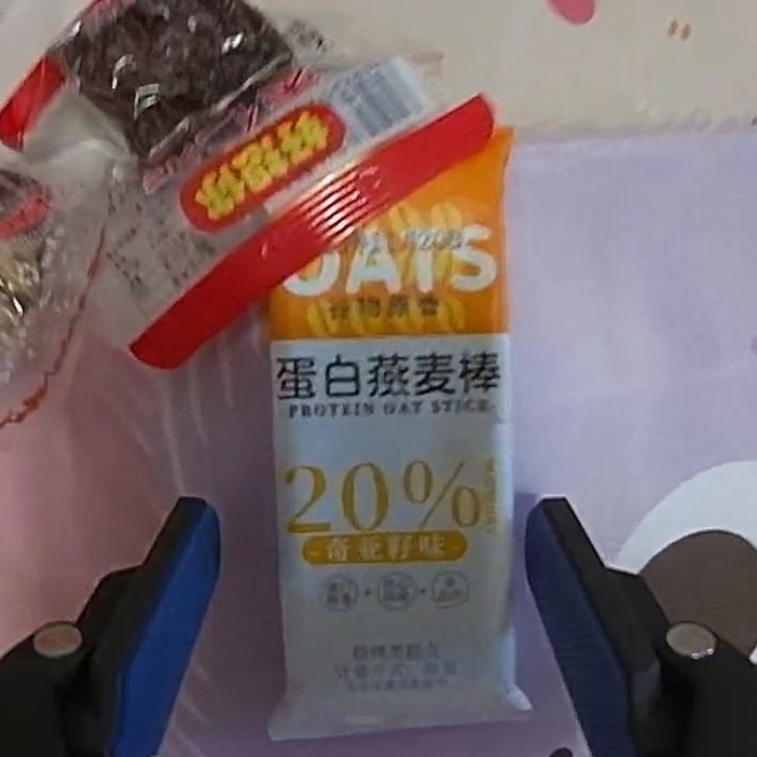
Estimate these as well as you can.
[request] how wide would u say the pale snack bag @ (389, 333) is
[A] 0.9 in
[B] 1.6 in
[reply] [B] 1.6 in
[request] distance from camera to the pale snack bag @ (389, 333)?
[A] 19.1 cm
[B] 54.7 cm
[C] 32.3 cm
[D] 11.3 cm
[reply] [D] 11.3 cm
